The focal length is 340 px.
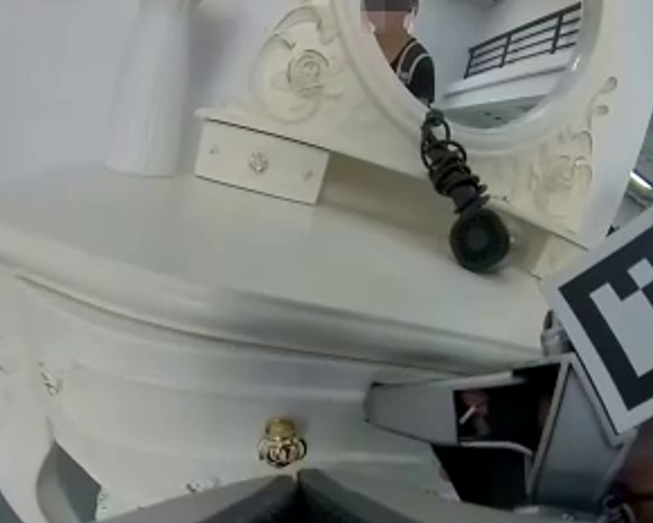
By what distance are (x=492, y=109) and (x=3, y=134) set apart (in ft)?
2.96

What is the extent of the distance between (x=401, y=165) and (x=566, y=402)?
405mm

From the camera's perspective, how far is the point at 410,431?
0.17 meters

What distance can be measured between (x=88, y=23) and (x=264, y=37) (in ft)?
1.00

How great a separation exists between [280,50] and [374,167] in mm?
231

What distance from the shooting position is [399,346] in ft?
0.66

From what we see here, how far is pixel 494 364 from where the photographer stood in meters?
0.22

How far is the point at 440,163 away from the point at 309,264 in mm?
283

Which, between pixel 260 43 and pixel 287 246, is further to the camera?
pixel 260 43

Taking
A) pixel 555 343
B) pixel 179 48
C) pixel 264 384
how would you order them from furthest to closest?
pixel 179 48
pixel 264 384
pixel 555 343

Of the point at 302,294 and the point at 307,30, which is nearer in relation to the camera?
the point at 302,294

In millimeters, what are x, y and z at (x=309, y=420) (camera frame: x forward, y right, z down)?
(217, -10, 109)

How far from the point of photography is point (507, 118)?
566 mm

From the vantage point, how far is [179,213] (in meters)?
0.27

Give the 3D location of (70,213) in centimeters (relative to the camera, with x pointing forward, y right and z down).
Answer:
(20.4, -18.0, -3.9)

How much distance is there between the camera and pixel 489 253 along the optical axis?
14.77 inches

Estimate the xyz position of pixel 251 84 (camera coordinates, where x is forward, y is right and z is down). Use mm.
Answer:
(497, -112, -278)

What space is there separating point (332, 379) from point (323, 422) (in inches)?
1.40

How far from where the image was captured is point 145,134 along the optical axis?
13.62 inches

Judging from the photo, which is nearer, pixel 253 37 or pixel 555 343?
pixel 555 343

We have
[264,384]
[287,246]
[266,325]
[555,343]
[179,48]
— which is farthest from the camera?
[179,48]

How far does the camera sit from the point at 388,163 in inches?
17.93

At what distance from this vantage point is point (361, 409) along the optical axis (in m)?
0.22
